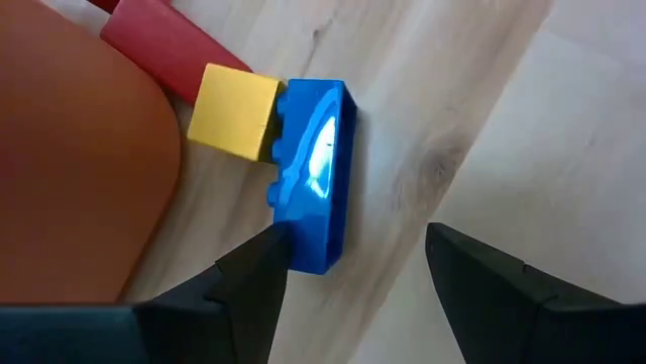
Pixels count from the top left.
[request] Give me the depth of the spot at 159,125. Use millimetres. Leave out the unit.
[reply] 131
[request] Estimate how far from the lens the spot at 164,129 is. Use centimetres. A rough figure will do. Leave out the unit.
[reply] 13
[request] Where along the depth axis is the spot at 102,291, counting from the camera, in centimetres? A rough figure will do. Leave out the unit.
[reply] 14
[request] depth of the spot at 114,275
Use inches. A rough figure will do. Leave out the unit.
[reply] 5
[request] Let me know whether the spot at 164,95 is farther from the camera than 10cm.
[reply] yes
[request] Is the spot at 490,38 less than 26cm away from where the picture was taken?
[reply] yes
